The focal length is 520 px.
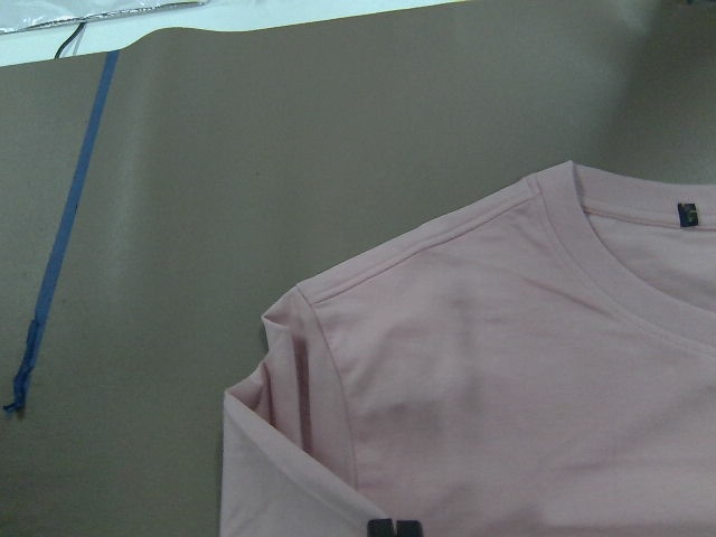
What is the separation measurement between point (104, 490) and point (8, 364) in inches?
3.87

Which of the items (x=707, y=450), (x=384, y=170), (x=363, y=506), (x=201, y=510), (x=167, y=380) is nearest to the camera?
(x=363, y=506)

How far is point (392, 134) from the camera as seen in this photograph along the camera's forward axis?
11.78 inches

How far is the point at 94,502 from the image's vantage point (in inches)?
9.87

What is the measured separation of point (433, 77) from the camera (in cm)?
30.9

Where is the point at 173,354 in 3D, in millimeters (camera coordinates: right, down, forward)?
(-97, 43, 273)

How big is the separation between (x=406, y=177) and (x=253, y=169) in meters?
0.092

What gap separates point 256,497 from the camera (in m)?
0.216

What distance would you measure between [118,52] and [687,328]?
39.2 centimetres

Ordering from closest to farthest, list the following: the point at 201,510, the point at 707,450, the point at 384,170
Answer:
the point at 707,450 → the point at 201,510 → the point at 384,170

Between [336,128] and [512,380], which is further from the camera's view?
[336,128]

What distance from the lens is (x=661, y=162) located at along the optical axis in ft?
0.857

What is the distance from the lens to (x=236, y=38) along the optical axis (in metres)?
0.353

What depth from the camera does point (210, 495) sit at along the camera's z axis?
24.1 centimetres

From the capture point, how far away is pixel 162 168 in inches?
12.69

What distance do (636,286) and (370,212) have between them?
0.135 meters

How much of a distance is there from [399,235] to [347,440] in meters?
0.106

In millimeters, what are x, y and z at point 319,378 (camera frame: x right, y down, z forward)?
(-19, 52, 252)

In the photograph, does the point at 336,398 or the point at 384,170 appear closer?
the point at 336,398

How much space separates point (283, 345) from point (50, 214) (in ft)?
0.601

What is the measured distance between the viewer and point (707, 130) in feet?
0.862

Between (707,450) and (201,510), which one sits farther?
(201,510)

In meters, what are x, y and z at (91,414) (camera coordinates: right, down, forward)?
(-0.138, 0.074, 0.269)
